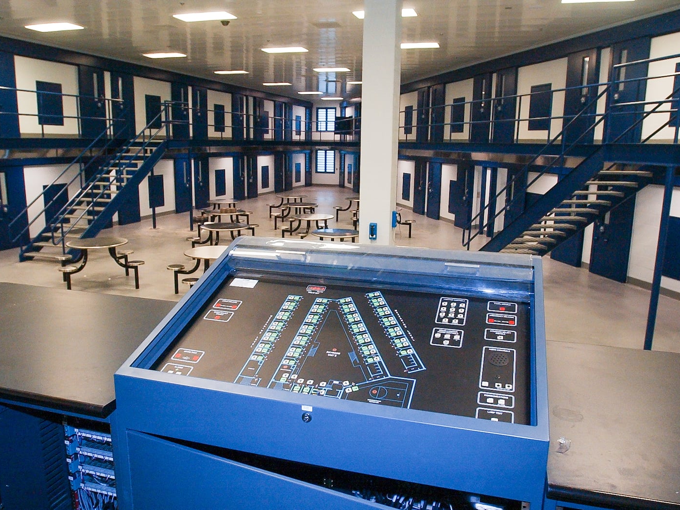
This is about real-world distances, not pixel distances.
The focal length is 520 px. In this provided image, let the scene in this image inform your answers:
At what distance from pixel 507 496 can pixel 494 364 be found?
17.2 inches

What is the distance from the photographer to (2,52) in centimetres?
1186

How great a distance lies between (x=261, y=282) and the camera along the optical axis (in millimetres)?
2381

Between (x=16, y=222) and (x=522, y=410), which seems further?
(x=16, y=222)

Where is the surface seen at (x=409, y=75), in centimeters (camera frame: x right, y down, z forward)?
(255, -662, 1905)

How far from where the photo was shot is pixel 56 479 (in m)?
2.50

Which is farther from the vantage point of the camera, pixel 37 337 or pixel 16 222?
pixel 16 222

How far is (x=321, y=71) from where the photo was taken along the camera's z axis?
56.3 feet

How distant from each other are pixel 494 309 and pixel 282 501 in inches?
41.1

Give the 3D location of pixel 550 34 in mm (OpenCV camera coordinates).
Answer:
(4523, -4743, 11134)

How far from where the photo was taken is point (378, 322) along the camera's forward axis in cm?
206

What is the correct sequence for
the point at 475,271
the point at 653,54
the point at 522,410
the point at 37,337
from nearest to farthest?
the point at 522,410 < the point at 475,271 < the point at 37,337 < the point at 653,54

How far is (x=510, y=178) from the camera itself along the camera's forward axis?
1469 centimetres

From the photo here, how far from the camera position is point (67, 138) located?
12426 millimetres

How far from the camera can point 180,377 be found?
71.7 inches

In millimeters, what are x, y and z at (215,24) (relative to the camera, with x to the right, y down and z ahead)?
(-2541, -4720, 10634)

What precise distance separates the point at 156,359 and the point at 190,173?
1395 cm

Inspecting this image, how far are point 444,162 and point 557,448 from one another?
1650cm

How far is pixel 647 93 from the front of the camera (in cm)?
965

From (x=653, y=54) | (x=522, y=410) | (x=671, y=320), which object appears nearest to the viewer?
(x=522, y=410)

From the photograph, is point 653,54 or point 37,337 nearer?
point 37,337

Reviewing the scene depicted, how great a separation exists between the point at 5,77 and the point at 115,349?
12.5 meters

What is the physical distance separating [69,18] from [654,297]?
440 inches
